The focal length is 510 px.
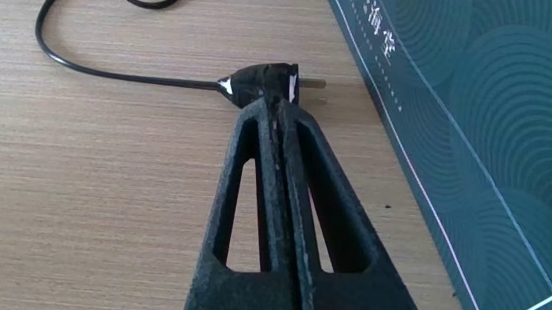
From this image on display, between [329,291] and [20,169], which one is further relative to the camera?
[20,169]

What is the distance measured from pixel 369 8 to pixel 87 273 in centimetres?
19.5

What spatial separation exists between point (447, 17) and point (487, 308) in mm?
118

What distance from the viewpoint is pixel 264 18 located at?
0.326 meters

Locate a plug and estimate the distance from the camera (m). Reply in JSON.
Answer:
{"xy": [265, 82], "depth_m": 0.257}

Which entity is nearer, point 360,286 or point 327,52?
point 360,286

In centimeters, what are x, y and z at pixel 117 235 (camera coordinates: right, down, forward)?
(-7.4, 3.8, 23.5)

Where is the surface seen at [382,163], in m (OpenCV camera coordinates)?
(0.056, 0.004, 0.274)

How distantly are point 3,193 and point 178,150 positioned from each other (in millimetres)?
89

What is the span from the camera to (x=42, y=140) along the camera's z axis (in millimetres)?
259

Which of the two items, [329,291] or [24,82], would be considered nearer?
[329,291]

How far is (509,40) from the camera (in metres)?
0.175

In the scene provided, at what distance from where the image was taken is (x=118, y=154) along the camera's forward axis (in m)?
0.259

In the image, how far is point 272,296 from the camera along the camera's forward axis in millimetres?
76

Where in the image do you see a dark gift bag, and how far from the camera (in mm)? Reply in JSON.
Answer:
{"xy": [512, 47], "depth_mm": 174}

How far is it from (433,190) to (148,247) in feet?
0.440

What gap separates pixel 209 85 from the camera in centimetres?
28.2

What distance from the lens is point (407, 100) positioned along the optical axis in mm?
251

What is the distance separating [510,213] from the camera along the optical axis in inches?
7.50
